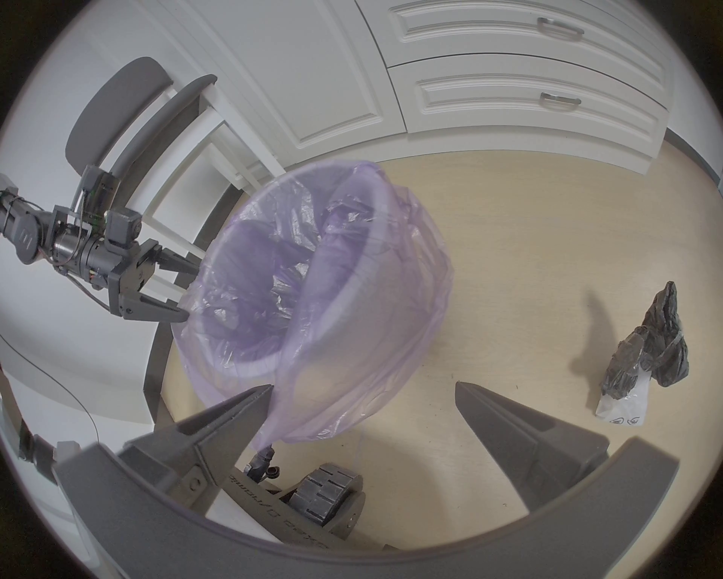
Find which of the spot at pixel (510, 200) and the spot at pixel (517, 258) lies farther from the camera.
Answer:
spot at pixel (510, 200)
Distance of the spot at pixel (197, 242) from the lens? In centimeters, please. Leave out the unit.
Answer:
79.5
Taking 42 centimetres as the threshold, is the spot at pixel (386, 468) beyond it from the camera?
Answer:
No.
distance from camera to the spot at pixel (474, 367)? In centimeters, please. Leave out the unit.
Answer:
25.8
